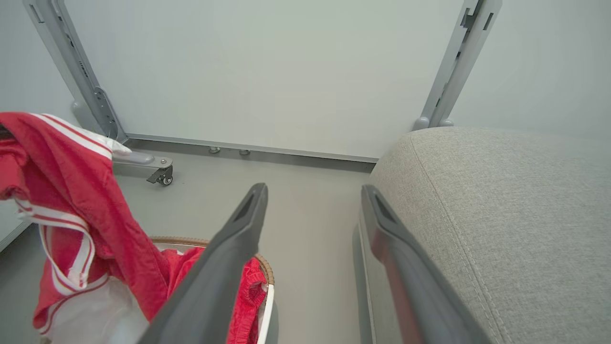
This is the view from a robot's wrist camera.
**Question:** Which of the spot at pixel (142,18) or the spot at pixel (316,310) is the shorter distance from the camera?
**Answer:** The spot at pixel (316,310).

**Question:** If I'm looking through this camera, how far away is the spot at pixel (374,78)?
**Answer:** 62.0 centimetres.

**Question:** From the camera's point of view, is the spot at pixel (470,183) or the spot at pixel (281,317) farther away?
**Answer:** The spot at pixel (281,317).

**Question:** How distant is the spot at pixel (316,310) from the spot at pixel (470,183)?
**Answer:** 38.7 centimetres.

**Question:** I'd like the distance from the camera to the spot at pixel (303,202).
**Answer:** 71.6 centimetres.

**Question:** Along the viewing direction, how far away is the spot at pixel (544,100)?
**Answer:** 60.5 centimetres.

